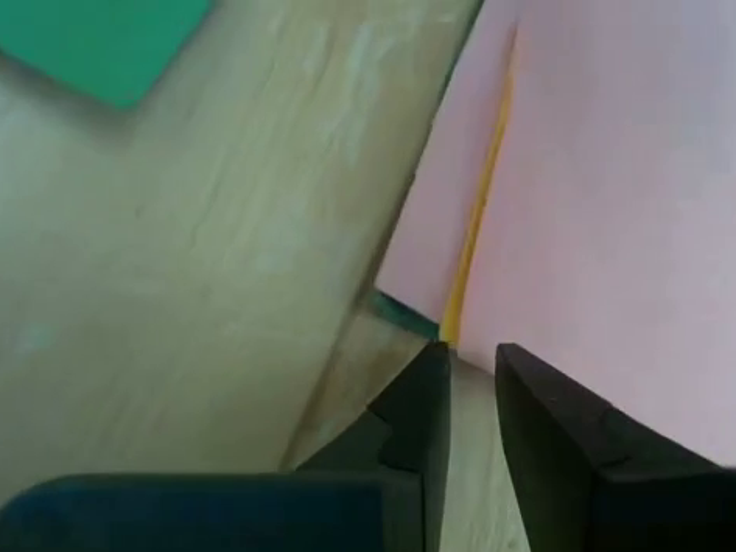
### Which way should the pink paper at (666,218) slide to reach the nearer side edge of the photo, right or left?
Right

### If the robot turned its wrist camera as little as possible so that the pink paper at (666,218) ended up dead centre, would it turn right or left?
Right

